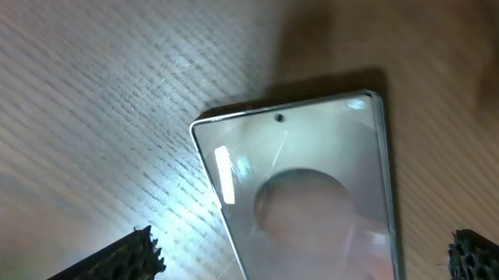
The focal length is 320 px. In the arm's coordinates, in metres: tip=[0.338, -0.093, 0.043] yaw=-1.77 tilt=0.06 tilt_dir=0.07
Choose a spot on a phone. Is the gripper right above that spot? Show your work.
Phone: at (295, 157)
Going straight down, the gripper lands at: (296, 174)
Gap right in the picture ≈ -0.001 m
Gap up in the picture ≈ 0.009 m
Picture right, in the arm's axes = (cos(yaw), sin(yaw)) = (cos(-1.77), sin(-1.77)) = (-0.198, -0.980)
Picture up, in the arm's axes = (-sin(yaw), cos(yaw)) = (0.980, -0.198)
Move = gap right × picture right + gap up × picture up = -0.001 × (-0.198, -0.980) + 0.009 × (0.980, -0.198) = (0.009, -0.001) m
Goal = tip + move = (0.338, -0.093) + (0.009, -0.001) = (0.347, -0.094) m
Length of the move = √(0.009² + (-0.001)²) = 0.009 m
Lined up (within 0.02 m)? 0.009 < 0.02, so yes
